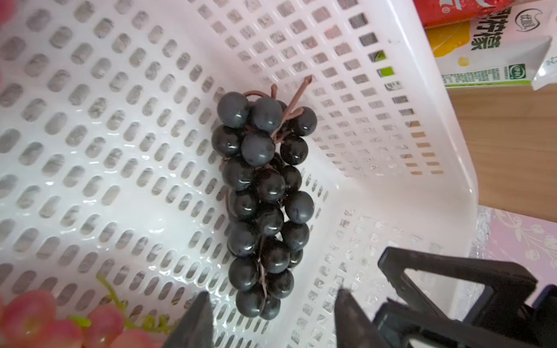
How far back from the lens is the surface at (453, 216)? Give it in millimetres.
Roughly 219 millimeters

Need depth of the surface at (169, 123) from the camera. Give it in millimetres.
Roughly 160 millimeters

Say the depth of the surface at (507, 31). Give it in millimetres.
Roughly 206 millimeters

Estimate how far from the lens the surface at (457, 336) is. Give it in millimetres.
Roughly 120 millimeters

